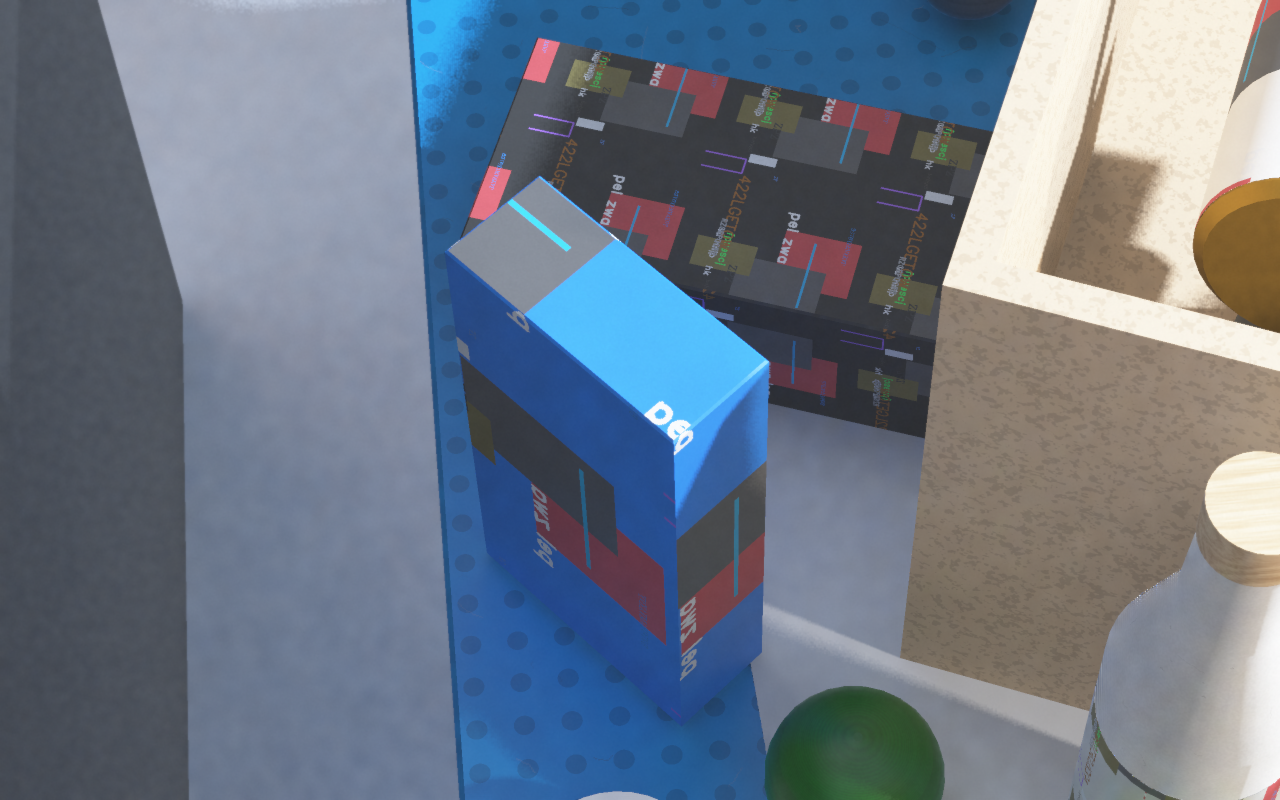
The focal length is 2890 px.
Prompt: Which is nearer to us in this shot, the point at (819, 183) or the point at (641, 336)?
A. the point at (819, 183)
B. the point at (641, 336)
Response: B.

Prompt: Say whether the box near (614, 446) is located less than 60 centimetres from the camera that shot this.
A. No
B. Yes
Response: A.

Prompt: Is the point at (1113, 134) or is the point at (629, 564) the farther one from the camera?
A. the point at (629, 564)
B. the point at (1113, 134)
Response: B.

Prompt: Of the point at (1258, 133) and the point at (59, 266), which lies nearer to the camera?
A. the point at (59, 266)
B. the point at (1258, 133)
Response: B.

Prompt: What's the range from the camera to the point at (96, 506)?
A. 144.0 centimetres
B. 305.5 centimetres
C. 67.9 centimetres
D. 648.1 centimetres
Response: A.

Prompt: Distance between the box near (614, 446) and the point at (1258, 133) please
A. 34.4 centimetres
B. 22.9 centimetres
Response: B.

